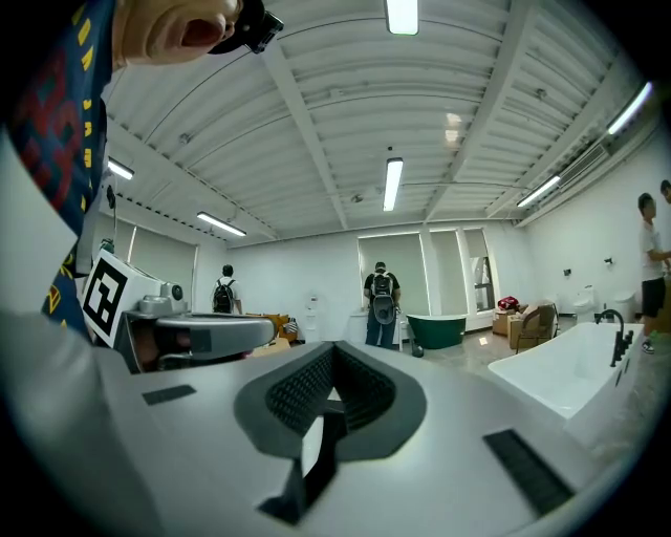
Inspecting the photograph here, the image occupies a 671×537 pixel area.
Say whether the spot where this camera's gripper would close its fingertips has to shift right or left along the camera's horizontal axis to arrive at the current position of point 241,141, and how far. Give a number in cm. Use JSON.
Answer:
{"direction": "left", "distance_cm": 109.0}

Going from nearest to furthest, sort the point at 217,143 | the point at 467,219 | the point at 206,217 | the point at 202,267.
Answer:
the point at 217,143 < the point at 206,217 < the point at 467,219 < the point at 202,267

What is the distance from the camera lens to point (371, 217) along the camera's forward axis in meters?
3.60

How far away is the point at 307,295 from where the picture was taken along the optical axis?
378.0 cm

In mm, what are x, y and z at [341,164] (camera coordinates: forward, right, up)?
(1983, 77, 1396)

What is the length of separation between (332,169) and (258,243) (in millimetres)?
3296

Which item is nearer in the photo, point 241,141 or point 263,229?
point 241,141

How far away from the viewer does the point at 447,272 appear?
3384mm

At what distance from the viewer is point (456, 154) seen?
5.388 feet

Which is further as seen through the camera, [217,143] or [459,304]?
[459,304]

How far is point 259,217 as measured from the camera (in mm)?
3263

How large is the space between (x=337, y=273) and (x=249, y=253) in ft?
9.02

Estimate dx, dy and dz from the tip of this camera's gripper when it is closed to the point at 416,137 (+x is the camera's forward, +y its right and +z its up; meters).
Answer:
(1.391, 0.994, 1.597)

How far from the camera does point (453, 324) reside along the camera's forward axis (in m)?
2.54

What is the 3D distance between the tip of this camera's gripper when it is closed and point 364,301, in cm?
354.4

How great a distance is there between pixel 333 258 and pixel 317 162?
7.883 ft

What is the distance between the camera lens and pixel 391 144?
163.7cm

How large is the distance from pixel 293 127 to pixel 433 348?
4.01 metres

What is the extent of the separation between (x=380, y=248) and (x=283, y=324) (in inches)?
114.92

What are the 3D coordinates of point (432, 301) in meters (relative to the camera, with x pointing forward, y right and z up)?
(3.300, 2.248, -0.858)

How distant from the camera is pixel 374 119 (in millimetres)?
1307

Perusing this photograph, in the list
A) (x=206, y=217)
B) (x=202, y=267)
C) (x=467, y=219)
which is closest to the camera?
(x=206, y=217)

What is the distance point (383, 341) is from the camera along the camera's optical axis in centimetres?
245.9

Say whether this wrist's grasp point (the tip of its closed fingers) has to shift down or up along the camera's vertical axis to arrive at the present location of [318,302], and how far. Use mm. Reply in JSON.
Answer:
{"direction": "down", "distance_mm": 850}

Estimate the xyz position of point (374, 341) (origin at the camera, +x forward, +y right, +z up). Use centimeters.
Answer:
(247.2, 65.8, -129.2)

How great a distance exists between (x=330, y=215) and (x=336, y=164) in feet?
4.90
